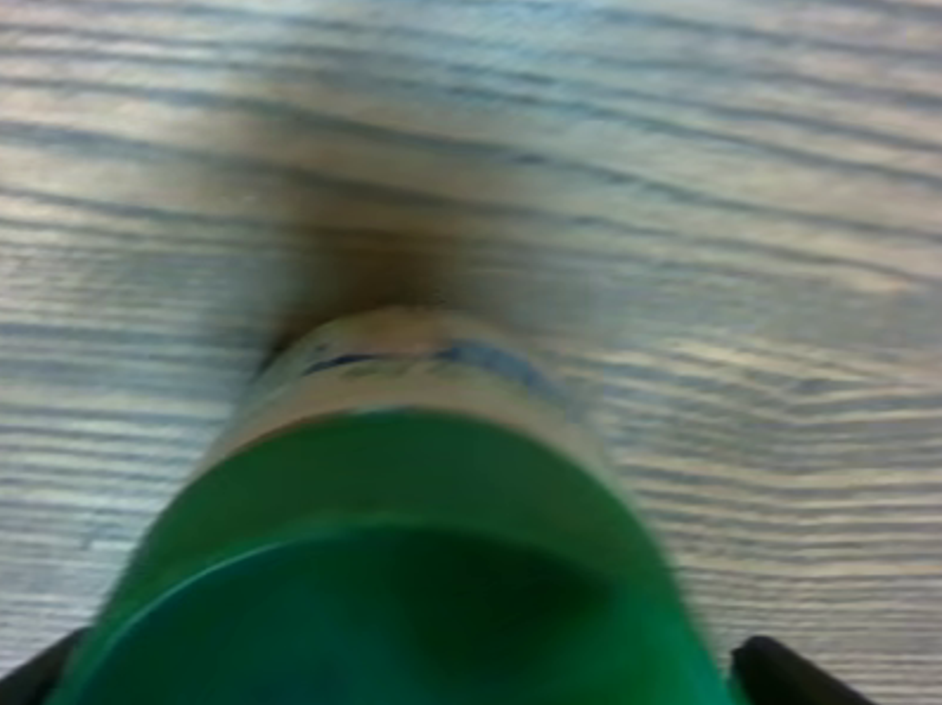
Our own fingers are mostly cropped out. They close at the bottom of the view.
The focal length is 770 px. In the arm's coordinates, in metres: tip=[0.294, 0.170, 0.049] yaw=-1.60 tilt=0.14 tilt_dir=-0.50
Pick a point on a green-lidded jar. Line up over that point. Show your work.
Green-lidded jar: pixel (391, 644)
Going straight down, the gripper lands at: (426, 484)
Offset right in the image ~ -0.006 m
Offset up in the image ~ 0.023 m (as if seen from straight overhead; perspective puts the point's pixel below the landing spot)
Image right, in the arm's axes = (cos(yaw), sin(yaw)) = (cos(-1.60), sin(-1.60)) = (-0.029, -1.000)
Image up, in the arm's axes = (-sin(yaw), cos(yaw)) = (1.000, -0.029)
Move = offset right * image right + offset up * image up = -0.006 * (-0.029, -1.000) + 0.023 * (1.000, -0.029) = (0.023, 0.005) m
Target = tip + move = (0.294, 0.170) + (0.023, 0.005) = (0.317, 0.175) m
Distance to move = sqrt(0.023**2 + 0.005**2) = 0.024 m
Lined up to begin with (within 0.02 m)? 0.024 >= 0.02, so no
